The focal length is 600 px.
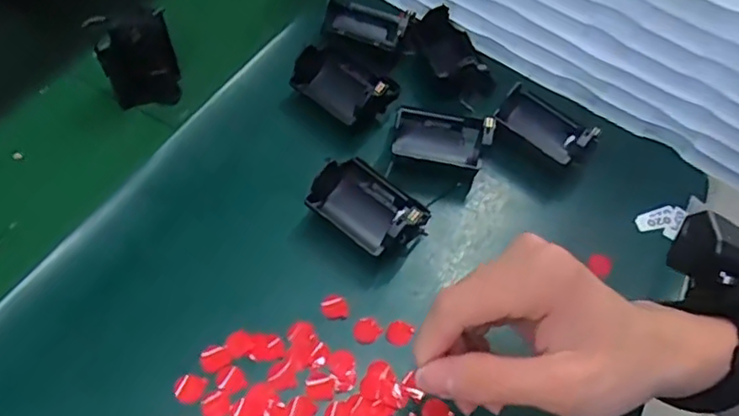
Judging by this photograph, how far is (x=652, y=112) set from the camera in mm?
456

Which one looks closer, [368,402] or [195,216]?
[368,402]

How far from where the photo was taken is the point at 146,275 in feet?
1.288

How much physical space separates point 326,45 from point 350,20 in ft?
0.174

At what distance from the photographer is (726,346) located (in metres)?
0.291

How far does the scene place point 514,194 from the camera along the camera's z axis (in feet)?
1.462

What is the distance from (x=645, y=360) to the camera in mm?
269

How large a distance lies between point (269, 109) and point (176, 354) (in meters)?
0.193

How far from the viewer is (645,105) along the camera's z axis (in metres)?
0.456

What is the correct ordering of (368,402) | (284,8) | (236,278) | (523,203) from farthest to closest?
(284,8) > (523,203) > (236,278) > (368,402)

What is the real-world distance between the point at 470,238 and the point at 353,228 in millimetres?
83

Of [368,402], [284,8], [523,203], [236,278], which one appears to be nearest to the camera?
[368,402]

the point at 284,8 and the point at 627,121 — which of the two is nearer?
the point at 627,121

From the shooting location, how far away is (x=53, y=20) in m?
0.642

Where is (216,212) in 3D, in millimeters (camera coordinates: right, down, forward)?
(-104, 3, 408)

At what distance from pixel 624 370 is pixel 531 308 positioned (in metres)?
0.050

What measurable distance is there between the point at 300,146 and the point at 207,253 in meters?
0.107

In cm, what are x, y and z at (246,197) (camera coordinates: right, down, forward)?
(-8.6, -0.7, 41.8)

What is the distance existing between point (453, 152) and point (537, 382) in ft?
0.746

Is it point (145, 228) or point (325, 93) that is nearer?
point (145, 228)

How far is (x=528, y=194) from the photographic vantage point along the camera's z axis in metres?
0.454

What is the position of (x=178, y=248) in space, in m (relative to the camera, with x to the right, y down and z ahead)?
(-0.127, 0.027, 0.398)

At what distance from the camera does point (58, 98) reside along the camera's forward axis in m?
0.465
